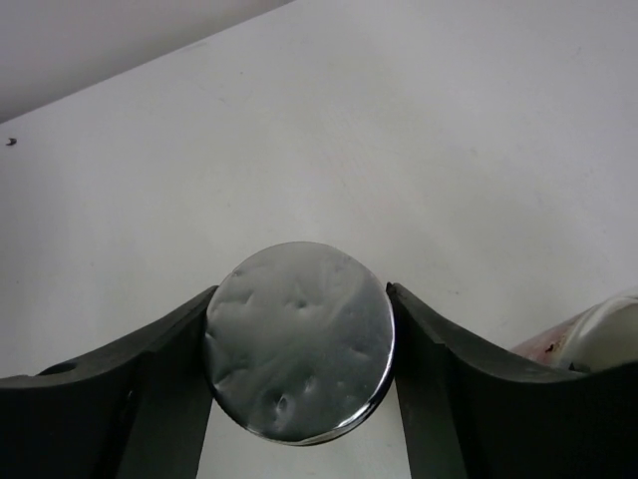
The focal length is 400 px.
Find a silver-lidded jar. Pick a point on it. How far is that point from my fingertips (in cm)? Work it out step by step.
Where the fingertips would meet: pixel (307, 293), depth ≈ 14.9 cm
Silver-lidded jar: pixel (300, 344), depth ≈ 10.5 cm
Ahead = object depth − fingertip depth = 10.5 − 14.9 = -4.4 cm
Right of the fingertips ≈ 0.0 cm
Down from the fingertips ≈ 0.8 cm
Total distance = √(ahead² + right² + down²) = √((-4.4)² + 0.0² + 0.8²) = 4.5 cm
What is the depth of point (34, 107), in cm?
39.5
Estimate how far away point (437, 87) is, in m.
0.330
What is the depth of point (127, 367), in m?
0.076
